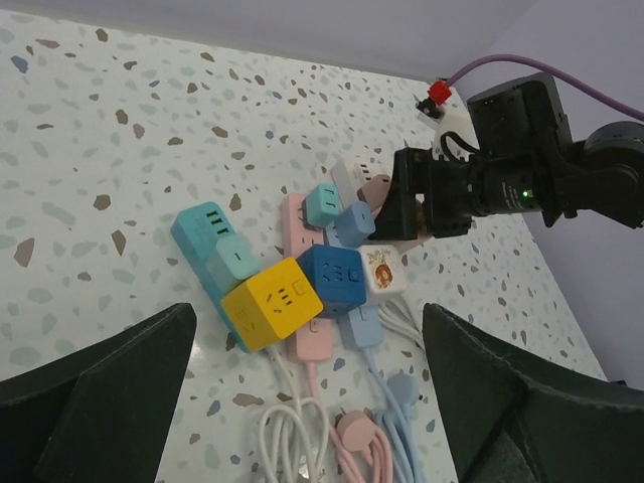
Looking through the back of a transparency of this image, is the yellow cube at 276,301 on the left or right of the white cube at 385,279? right
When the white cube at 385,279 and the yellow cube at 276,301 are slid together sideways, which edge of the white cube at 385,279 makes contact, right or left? left
